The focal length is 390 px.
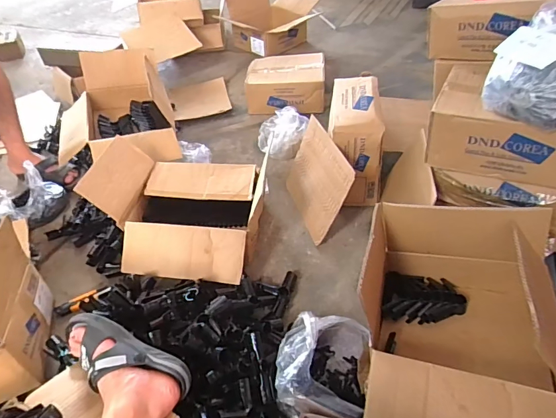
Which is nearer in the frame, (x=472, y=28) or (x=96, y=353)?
(x=96, y=353)

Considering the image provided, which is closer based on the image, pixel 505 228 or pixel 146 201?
pixel 505 228

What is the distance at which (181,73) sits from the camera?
2159 millimetres

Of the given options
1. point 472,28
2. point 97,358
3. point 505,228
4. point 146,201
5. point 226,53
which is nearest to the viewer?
point 97,358

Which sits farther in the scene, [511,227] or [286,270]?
[286,270]

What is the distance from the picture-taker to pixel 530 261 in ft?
2.511

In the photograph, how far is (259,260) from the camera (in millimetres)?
1085

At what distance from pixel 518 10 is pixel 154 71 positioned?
47.73 inches

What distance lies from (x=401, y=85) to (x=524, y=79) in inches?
44.76

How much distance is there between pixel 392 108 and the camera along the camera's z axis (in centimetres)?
154.6

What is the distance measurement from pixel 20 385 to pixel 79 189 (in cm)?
44.0

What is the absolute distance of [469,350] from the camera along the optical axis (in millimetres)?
829

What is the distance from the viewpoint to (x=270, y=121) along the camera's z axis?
1520 millimetres

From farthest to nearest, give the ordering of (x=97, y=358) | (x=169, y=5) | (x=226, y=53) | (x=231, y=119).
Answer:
(x=226, y=53) → (x=169, y=5) → (x=231, y=119) → (x=97, y=358)

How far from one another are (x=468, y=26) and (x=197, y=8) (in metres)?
1.558

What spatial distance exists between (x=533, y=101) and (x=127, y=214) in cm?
97.3

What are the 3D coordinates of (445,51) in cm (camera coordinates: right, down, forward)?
(47.1, -44.3, 107.6)

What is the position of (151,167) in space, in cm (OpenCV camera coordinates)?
(-38.6, -12.8, 118.6)

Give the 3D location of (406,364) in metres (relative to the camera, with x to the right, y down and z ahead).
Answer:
(0.220, 0.265, 0.670)

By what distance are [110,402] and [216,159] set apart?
0.978m

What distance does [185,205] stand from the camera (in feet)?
3.873

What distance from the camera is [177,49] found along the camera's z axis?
190.0cm

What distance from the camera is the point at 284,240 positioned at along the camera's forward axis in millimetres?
1148
